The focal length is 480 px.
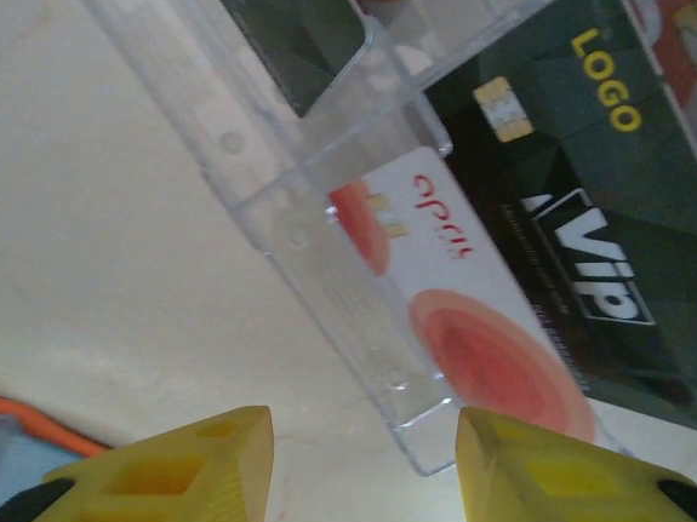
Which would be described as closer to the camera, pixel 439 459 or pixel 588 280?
pixel 588 280

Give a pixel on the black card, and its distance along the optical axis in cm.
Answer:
(580,211), 8.2 cm

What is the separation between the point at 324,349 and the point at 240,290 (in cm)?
3.6

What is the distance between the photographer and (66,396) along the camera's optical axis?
172mm

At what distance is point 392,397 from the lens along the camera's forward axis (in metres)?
0.173

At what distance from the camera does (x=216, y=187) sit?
6.09 inches

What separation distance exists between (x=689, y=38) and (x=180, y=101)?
132mm

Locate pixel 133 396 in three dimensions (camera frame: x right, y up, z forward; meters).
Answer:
(-0.077, -0.049, 0.172)

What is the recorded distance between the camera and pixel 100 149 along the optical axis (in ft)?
0.498

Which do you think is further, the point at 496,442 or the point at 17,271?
the point at 17,271

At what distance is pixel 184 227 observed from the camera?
15.8cm

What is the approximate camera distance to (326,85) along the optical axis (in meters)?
0.098

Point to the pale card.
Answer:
(458,297)

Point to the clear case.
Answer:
(338, 320)

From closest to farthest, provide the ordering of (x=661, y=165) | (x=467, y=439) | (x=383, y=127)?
(x=661, y=165) → (x=467, y=439) → (x=383, y=127)

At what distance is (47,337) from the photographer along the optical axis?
16.6 cm

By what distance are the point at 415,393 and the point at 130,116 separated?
0.133 metres

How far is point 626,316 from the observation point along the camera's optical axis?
0.290 feet

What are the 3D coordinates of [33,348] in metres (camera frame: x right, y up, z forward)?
(-0.110, -0.030, 0.167)

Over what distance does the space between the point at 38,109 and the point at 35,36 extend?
0.021 meters
